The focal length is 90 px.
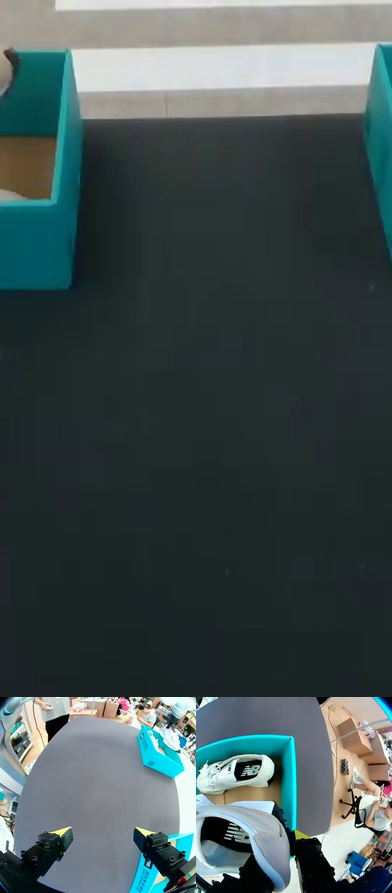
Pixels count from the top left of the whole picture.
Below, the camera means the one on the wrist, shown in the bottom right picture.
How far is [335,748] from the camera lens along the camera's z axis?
124.9cm

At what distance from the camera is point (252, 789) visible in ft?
0.87

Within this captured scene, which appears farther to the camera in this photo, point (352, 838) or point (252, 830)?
point (352, 838)

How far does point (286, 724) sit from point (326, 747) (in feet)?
0.67

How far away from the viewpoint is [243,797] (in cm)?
25.6

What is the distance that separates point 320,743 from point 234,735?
1.209 ft

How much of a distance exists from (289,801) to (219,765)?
205 mm

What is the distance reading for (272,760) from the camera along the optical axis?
0.902 ft

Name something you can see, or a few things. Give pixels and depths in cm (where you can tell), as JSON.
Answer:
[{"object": "box", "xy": [289, 778], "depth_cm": 17.9}, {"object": "held shoe", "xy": [239, 832]}]

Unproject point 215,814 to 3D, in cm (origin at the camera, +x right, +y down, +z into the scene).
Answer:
(-8.1, 2.0, 6.0)

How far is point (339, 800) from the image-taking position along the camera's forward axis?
1347 mm

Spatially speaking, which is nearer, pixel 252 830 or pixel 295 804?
pixel 252 830

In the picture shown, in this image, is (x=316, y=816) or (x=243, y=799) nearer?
(x=243, y=799)

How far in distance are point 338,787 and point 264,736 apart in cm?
142.4

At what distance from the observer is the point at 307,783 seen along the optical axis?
32.8 cm

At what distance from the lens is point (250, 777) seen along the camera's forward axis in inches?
8.59

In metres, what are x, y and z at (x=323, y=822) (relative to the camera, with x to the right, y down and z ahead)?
(0.143, 0.128, 0.375)

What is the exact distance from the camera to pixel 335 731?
1.22 metres
